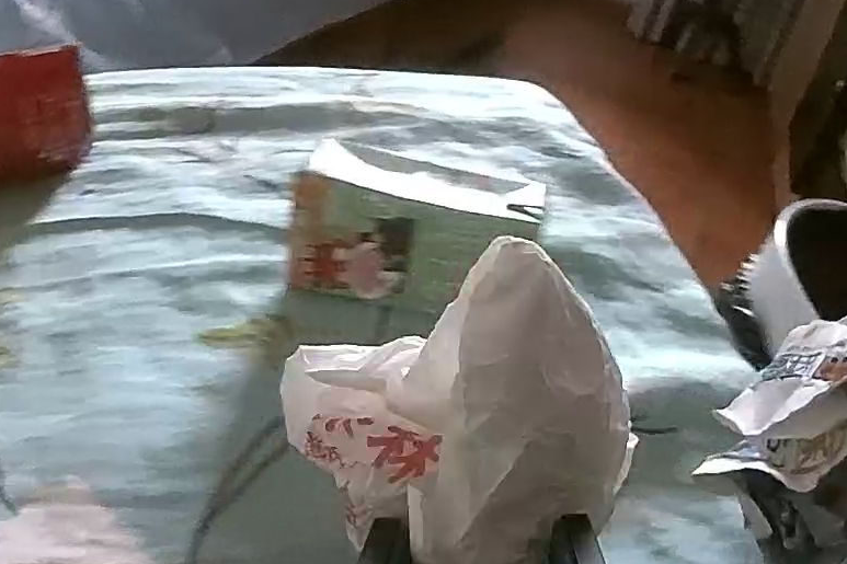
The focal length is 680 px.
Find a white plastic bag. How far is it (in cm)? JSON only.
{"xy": [491, 428], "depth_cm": 11.1}
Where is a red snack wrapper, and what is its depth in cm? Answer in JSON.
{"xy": [27, 102], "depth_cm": 22.2}
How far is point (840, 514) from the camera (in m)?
0.148
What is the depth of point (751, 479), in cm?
15.7
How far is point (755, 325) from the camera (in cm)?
28.1
